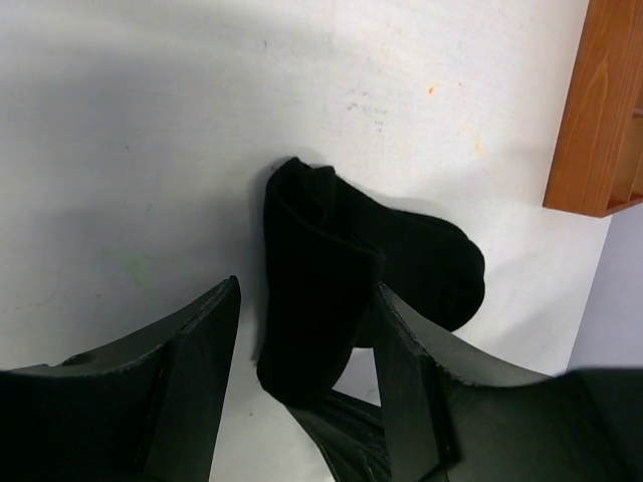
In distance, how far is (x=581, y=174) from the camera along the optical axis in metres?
0.340

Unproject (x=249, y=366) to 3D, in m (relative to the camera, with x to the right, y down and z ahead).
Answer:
(-0.032, 0.055, 0.178)

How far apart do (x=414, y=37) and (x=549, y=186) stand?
241 mm

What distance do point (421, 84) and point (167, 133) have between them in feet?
0.450

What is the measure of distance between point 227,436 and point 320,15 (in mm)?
186

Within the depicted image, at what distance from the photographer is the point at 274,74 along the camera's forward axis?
0.147 m

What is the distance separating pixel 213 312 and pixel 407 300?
0.479 feet

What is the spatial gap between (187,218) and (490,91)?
0.699ft

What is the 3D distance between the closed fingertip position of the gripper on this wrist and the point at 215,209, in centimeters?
4.5

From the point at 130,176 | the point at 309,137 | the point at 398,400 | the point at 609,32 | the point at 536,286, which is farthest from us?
the point at 536,286

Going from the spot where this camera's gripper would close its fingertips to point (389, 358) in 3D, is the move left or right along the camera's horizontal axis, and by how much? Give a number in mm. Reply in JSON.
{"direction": "right", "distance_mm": 25}

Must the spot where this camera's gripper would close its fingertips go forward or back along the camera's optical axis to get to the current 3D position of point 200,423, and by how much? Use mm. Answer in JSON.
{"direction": "back", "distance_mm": 46}

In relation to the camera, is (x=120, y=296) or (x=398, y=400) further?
(x=120, y=296)

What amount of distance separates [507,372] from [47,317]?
0.412 feet

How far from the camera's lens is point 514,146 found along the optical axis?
0.971 ft

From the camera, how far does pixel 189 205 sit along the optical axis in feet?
0.454

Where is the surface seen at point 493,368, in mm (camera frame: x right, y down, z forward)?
(32, 23, 73)

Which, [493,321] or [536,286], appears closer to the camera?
[493,321]

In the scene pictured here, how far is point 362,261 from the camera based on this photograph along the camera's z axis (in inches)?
5.89

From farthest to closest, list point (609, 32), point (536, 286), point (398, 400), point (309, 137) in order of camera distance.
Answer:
point (536, 286) → point (609, 32) → point (309, 137) → point (398, 400)

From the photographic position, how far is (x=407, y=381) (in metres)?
0.088

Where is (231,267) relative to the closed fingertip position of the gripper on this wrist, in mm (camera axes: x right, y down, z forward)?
(-29, -8, 8)

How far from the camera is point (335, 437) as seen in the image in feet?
0.564

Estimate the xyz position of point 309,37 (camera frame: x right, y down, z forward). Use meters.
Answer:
(-0.004, -0.081, 0.153)

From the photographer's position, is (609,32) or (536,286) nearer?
(609,32)

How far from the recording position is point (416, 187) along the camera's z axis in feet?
0.740

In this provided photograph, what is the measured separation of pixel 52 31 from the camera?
101 mm
